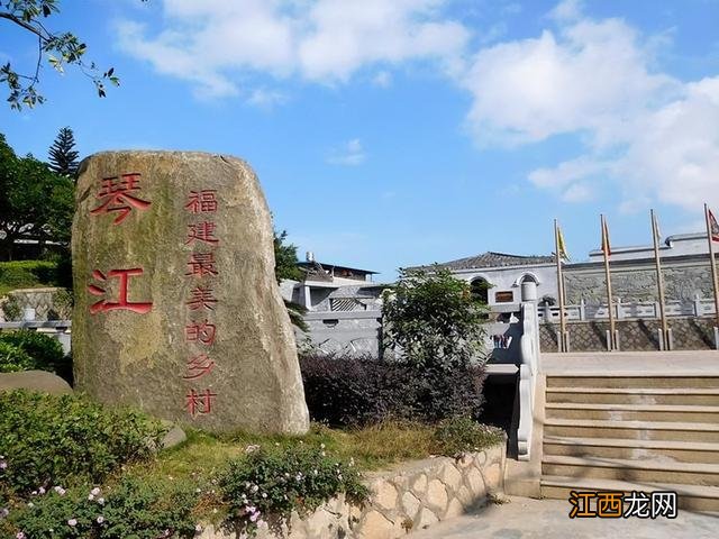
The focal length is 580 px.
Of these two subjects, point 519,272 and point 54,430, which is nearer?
point 54,430

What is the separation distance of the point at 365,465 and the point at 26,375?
10.2 ft

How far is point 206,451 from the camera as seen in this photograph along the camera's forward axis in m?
4.52

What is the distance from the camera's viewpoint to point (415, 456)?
16.0 feet

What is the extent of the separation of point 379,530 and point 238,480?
3.94 feet

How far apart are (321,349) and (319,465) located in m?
3.95

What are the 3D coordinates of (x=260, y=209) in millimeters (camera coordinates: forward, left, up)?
(5312, 906, 548)

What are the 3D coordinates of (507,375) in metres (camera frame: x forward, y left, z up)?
(7.35, -1.86, -1.34)

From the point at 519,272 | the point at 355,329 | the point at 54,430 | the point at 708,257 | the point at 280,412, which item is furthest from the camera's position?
the point at 519,272

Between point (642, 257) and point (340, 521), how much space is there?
66.7 ft

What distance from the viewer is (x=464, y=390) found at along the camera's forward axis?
19.9 ft

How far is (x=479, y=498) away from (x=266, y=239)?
2935 millimetres

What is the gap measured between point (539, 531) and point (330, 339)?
3.96 metres

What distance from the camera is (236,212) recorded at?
5230 mm

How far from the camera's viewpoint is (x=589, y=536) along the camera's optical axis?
411 centimetres

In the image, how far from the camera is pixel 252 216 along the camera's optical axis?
207 inches

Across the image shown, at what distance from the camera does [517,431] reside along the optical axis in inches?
227

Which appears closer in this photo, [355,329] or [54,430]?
[54,430]

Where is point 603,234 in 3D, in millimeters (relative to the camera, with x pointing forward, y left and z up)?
(17328, -7261, 1052)

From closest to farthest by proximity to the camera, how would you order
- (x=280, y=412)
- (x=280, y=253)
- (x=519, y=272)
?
1. (x=280, y=412)
2. (x=280, y=253)
3. (x=519, y=272)

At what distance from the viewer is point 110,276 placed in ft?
17.7

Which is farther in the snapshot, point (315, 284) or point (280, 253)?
point (315, 284)

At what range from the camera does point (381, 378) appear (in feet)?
19.6
